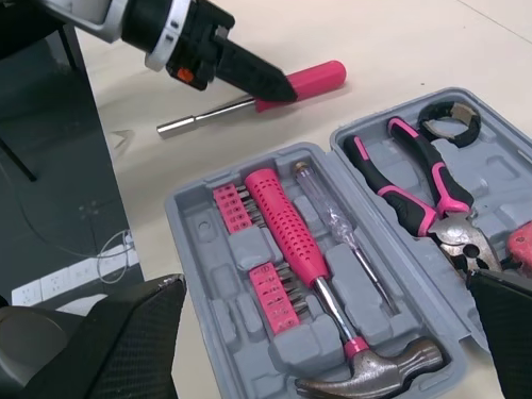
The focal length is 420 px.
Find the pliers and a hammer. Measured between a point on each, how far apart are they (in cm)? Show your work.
Pliers: at (446, 223), depth ≈ 25.6 cm
Hammer: at (380, 378), depth ≈ 20.7 cm
Difference in the image plane ≈ 9.5 cm
Depth difference = 25.6 - 20.7 = 4.9 cm
Straight-line distance = √(difference in the image plane² + depth difference²) = √(9.5² + 4.9²) = 10.7 cm
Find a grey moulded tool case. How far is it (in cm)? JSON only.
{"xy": [519, 177], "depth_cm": 27.9}
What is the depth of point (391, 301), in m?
0.236
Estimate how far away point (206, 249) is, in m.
0.285
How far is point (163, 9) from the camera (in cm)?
27.2
